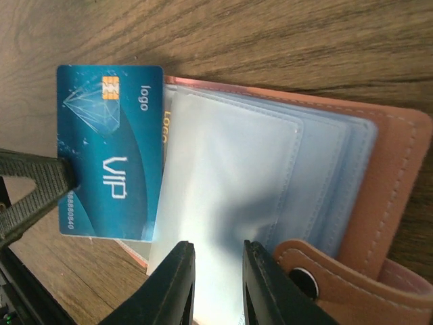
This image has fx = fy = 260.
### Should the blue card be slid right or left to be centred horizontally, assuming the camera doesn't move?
right

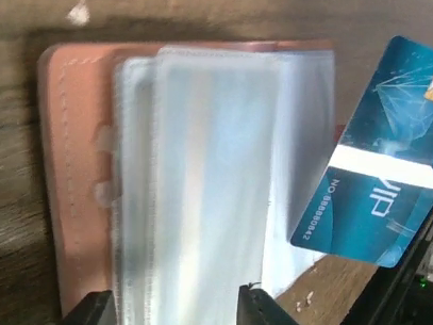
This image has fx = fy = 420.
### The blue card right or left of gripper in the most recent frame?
right

